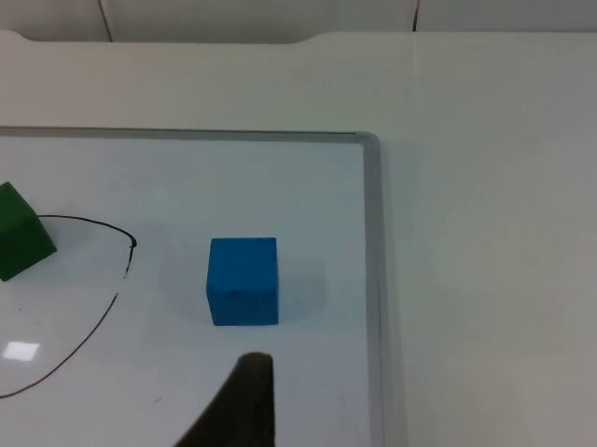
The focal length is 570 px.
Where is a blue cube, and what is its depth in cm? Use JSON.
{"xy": [242, 280], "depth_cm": 39.4}
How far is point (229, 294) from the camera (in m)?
0.39
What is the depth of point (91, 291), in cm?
46.1
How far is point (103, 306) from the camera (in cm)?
45.1
